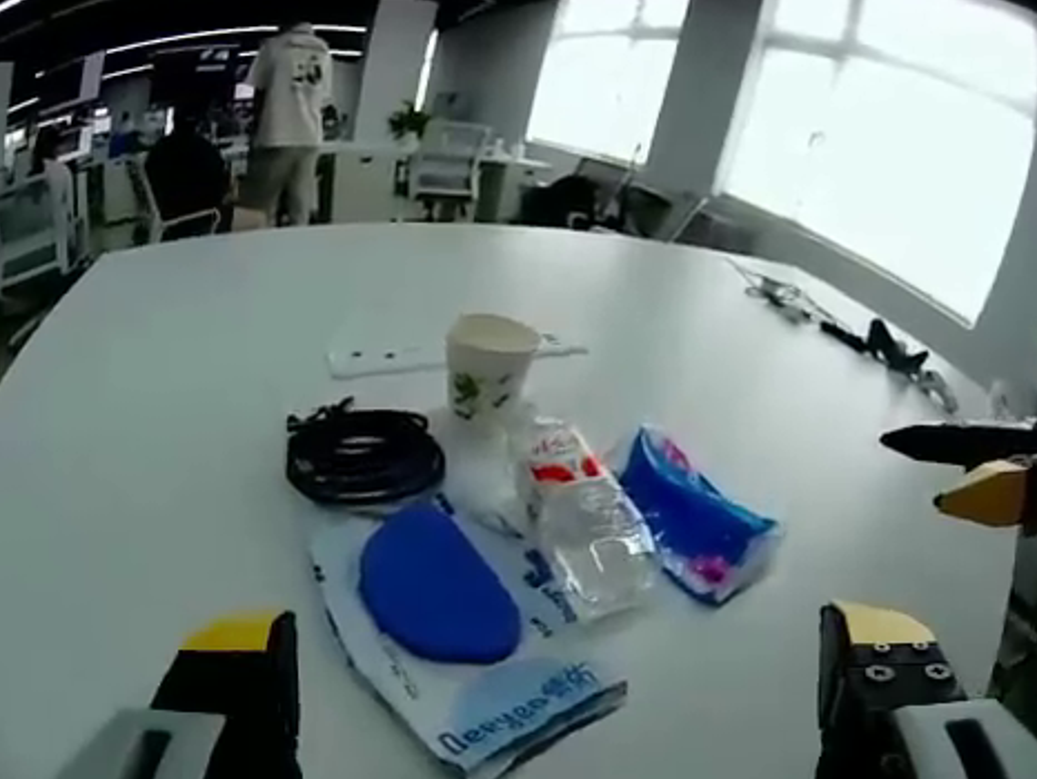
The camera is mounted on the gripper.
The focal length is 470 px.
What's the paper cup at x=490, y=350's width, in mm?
60 mm
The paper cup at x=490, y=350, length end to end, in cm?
8.7 cm
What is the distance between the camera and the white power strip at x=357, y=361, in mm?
432 mm
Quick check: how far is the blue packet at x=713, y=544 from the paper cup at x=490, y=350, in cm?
20.9 cm
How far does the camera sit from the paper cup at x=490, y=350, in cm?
33.4 cm
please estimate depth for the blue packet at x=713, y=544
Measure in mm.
307 mm
